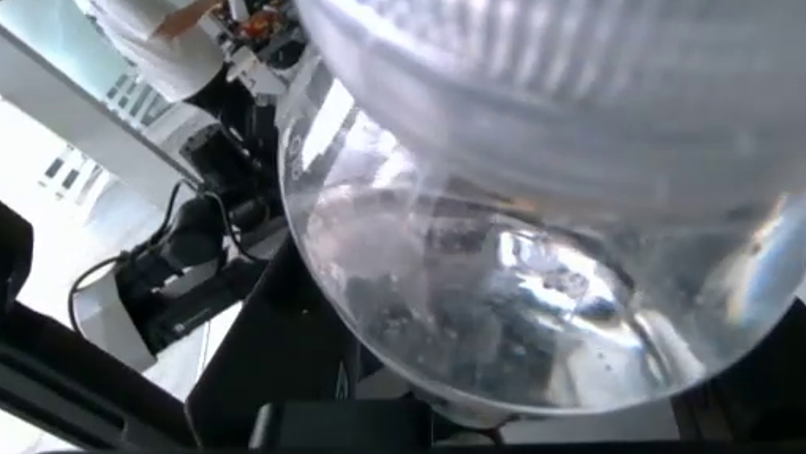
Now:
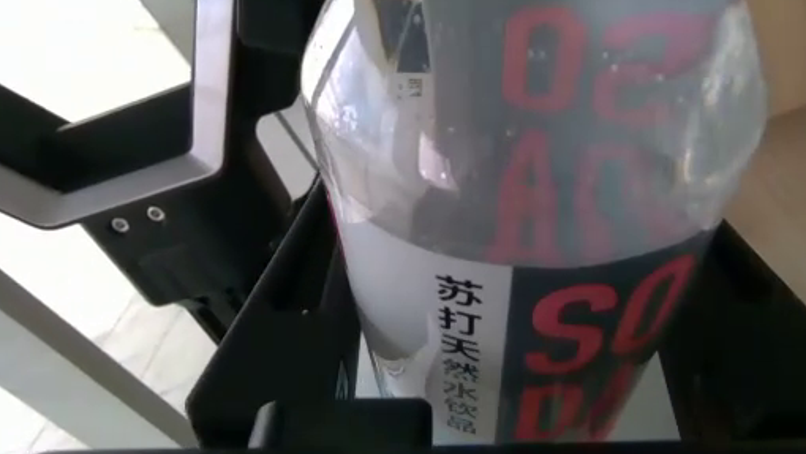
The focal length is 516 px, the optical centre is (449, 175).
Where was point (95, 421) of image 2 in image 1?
out of view
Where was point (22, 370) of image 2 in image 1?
out of view
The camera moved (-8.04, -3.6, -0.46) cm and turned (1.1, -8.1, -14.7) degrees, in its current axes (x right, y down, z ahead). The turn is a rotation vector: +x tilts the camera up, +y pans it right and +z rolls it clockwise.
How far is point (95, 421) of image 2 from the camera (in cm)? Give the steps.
Same point in image 1: out of view, so can't triangulate
Depth by eye ≈ 134.2 cm
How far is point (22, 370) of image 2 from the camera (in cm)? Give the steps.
Same point in image 1: out of view, so can't triangulate
Depth by eye ≈ 120.7 cm
